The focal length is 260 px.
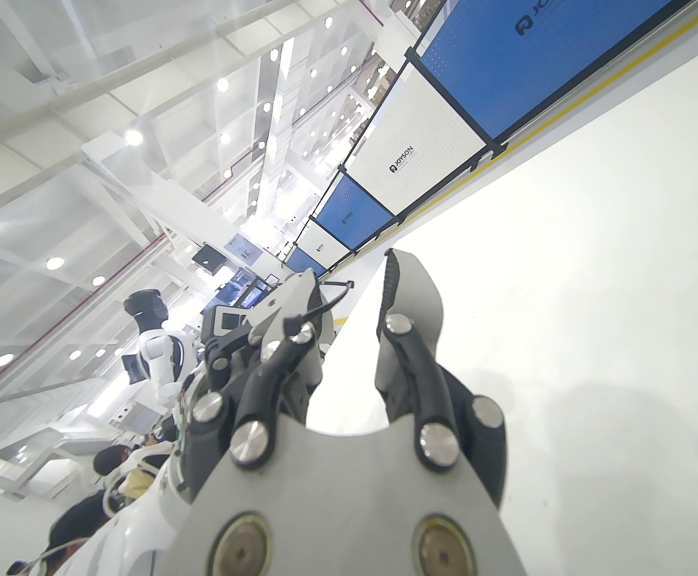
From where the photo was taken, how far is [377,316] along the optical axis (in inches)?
19.30

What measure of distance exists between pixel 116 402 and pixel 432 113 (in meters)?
8.732

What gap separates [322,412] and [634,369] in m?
0.400

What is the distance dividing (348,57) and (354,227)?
6.973 meters

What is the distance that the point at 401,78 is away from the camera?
6.682ft

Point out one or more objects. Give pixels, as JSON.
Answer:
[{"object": "curved zip tie", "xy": [316, 313]}]

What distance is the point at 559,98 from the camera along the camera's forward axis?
5.673 feet

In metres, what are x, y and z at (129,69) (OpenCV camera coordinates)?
(-4.192, -3.797, 4.496)

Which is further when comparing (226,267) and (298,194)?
(298,194)

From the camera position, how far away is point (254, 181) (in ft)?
24.444

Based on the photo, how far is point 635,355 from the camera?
15.0 cm

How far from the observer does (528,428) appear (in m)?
0.169

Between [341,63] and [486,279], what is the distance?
9.576 m

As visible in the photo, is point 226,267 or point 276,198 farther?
point 276,198

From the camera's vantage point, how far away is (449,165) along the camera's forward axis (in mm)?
2401

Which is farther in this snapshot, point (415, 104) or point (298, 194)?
point (298, 194)

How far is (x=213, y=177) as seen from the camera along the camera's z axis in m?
6.907

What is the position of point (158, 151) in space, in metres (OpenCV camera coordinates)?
(-4.294, -2.675, 5.309)
